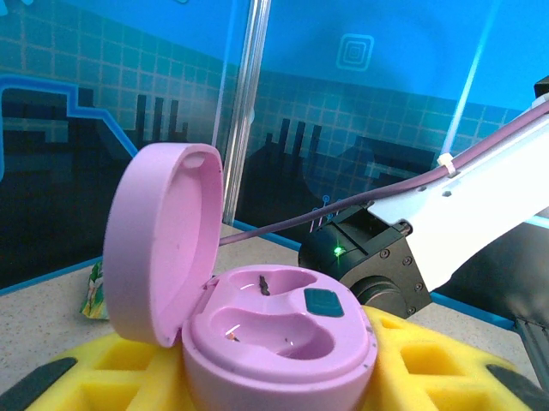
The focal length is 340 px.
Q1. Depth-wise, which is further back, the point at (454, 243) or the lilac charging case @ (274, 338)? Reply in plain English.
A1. Measured from the camera, the farther of the point at (454, 243) and the lilac charging case @ (274, 338) is the point at (454, 243).

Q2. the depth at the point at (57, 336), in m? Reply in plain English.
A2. The point at (57, 336) is at a depth of 0.406 m.

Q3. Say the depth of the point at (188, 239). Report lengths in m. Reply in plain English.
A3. Measured from the camera, the point at (188, 239) is 0.087 m away.

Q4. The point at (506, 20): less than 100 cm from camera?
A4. Yes

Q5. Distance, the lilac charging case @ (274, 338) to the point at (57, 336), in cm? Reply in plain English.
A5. The 3D distance between the lilac charging case @ (274, 338) and the point at (57, 336) comes to 45.2 cm.

